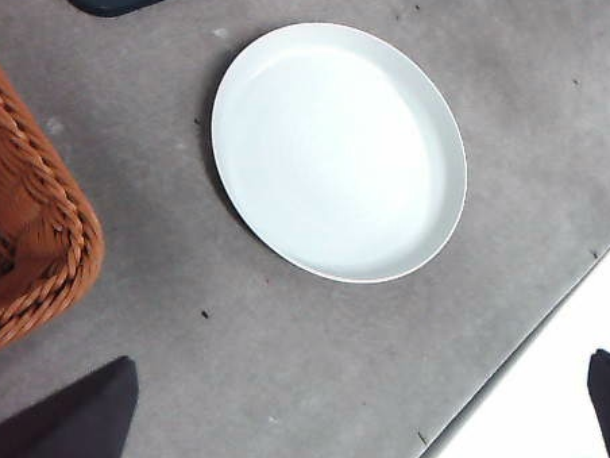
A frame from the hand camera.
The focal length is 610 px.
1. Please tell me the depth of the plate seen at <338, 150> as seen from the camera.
Close to 42.3 centimeters.
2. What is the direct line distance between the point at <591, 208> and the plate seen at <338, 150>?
It's about 23.5 centimeters.
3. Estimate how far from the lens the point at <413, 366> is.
40.2 centimeters, roughly.
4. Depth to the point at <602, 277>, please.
I'd estimate 48.1 centimeters.
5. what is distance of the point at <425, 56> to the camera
Close to 48.0 centimeters.
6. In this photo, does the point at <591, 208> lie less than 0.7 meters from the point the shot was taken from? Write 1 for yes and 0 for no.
1
